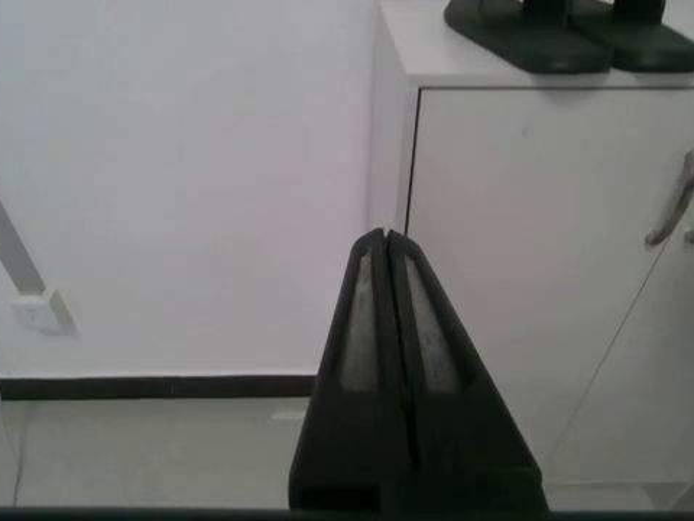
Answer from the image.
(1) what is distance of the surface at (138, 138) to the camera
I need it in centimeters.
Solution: Around 58.7 cm
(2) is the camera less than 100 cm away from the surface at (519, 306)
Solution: Yep
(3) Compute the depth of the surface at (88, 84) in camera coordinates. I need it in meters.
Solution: Around 0.548 m
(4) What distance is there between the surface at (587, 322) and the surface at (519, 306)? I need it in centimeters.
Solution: Around 8.0 cm
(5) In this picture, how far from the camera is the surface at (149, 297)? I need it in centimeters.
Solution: Around 74.1 cm
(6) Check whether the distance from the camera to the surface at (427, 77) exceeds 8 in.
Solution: Yep
